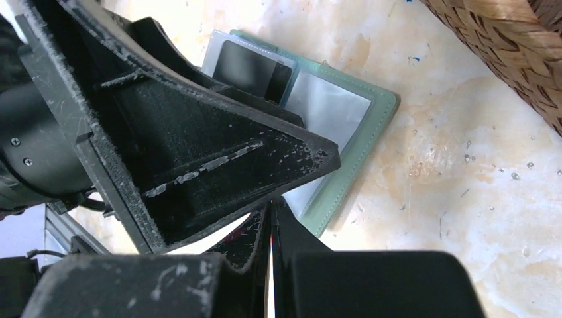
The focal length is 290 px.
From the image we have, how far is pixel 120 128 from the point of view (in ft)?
0.320

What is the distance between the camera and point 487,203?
0.141 m

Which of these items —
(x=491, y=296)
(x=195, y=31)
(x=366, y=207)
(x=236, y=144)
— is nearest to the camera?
(x=236, y=144)

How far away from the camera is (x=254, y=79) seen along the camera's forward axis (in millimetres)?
213

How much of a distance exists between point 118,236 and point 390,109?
0.418m

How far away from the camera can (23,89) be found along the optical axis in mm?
122

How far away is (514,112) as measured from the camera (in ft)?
0.439

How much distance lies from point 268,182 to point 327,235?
97 mm

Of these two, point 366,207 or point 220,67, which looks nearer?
point 366,207

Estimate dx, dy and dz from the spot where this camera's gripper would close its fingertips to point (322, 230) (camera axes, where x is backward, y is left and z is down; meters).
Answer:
(-0.051, -0.033, 0.028)

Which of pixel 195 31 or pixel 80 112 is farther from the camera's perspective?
pixel 195 31

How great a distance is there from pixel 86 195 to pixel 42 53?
78 millimetres

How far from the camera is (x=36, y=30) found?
0.079m

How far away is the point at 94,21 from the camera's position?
0.082 metres

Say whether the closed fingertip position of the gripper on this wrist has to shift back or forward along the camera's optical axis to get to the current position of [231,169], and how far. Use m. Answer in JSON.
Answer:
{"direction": "back", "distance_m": 0.034}

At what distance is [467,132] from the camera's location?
0.478ft

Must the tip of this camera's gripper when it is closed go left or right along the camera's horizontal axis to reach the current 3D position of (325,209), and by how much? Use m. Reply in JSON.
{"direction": "right", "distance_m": 0.034}

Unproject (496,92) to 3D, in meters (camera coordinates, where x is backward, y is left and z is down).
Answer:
(-0.138, -0.104, -0.033)

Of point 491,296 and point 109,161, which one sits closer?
point 109,161

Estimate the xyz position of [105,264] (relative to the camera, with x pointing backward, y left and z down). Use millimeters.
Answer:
(-33, 20, 12)

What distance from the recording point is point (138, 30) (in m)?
0.172

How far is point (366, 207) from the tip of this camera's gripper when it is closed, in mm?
67

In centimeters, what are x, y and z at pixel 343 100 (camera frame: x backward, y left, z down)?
(-18.9, -4.1, -4.0)

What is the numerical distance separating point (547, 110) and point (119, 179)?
153 mm

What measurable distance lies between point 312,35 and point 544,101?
14.3 cm

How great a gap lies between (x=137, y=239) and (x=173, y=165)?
0.029 meters

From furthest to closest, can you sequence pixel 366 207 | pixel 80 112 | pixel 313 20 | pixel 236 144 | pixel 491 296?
pixel 313 20 → pixel 366 207 → pixel 491 296 → pixel 236 144 → pixel 80 112
